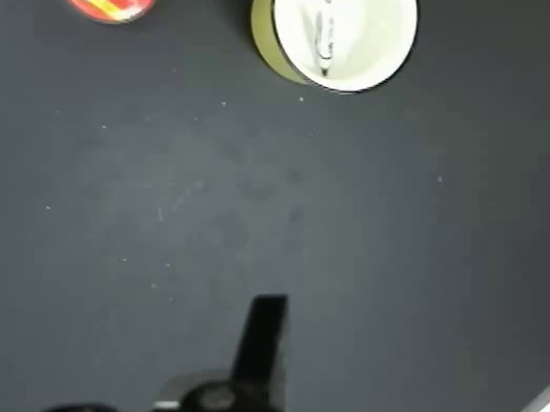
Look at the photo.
which is deeper pixel [331, 35] or pixel [275, 262]
pixel [275, 262]
What distance separates pixel [102, 207] from the camera? A rough figure will do.
542 mm
Camera-to-pixel [116, 305] range? A rough figure will do.
555 mm
